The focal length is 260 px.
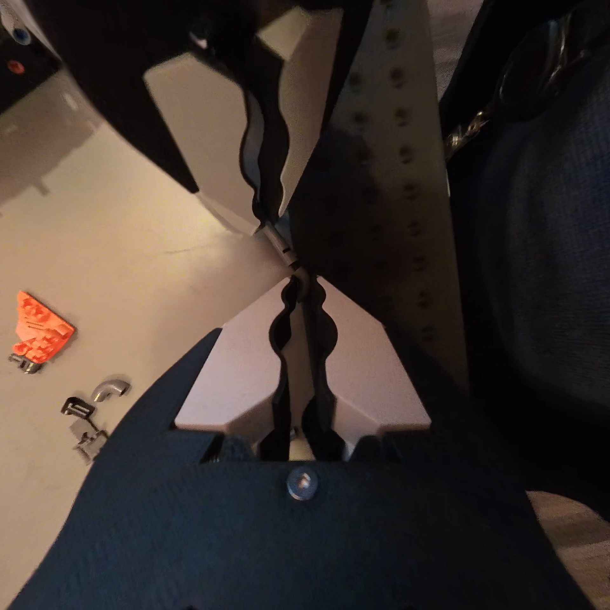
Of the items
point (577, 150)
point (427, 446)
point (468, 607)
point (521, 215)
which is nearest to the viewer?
point (468, 607)

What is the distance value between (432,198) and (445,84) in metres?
1.358

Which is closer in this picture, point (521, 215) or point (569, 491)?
point (521, 215)

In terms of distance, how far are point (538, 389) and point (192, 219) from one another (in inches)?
9.48

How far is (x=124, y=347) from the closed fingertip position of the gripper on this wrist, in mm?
125

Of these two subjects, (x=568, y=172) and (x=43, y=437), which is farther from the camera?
(x=43, y=437)

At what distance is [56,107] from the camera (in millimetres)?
155

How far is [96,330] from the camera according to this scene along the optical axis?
0.535ft

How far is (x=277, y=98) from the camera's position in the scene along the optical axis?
0.086m

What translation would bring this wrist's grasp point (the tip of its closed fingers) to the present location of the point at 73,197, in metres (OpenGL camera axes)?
(-0.143, 0.051, -0.007)

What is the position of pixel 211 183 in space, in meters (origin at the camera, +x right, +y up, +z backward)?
(-0.036, 0.047, -0.098)

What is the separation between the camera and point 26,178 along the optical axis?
0.156 metres

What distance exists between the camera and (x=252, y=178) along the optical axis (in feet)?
0.549

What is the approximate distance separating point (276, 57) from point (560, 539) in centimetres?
204.6

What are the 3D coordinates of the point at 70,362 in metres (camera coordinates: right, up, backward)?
(-0.149, -0.036, -0.163)

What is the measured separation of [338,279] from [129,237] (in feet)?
0.439

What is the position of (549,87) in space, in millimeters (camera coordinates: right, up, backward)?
(90, 80, -95)

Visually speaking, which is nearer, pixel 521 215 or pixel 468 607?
pixel 468 607

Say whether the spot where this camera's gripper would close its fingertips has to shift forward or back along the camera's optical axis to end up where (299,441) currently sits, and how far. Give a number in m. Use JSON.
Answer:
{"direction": "forward", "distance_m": 0.024}

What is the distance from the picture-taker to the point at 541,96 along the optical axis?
9.7 centimetres

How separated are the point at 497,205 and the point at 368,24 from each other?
127 mm

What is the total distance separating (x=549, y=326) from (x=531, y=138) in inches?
3.69

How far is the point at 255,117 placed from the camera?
0.437 feet

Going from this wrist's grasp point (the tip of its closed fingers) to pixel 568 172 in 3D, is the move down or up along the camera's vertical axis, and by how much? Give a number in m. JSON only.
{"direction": "up", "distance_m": 0.039}

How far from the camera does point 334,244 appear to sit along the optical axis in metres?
0.152

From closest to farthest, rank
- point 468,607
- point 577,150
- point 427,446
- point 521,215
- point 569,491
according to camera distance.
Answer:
point 468,607 → point 427,446 → point 577,150 → point 521,215 → point 569,491

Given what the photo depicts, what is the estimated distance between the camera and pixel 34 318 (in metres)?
0.153
